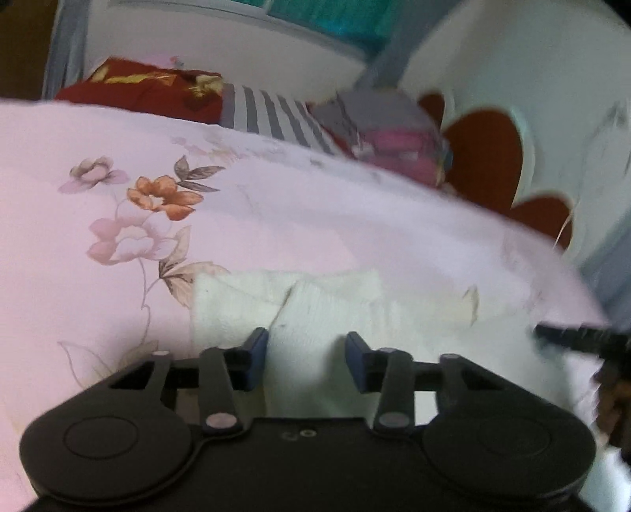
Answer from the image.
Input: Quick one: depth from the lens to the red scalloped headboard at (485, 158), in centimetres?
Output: 120.8 cm.
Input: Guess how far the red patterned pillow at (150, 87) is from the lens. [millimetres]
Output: 734 mm.
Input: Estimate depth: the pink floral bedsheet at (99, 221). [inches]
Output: 5.9 in.
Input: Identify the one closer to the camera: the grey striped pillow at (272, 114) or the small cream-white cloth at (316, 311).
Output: The small cream-white cloth.
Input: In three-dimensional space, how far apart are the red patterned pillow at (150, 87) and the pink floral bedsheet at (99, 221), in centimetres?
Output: 90.3 cm.
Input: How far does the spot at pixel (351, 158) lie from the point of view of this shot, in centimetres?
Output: 114.9 cm.
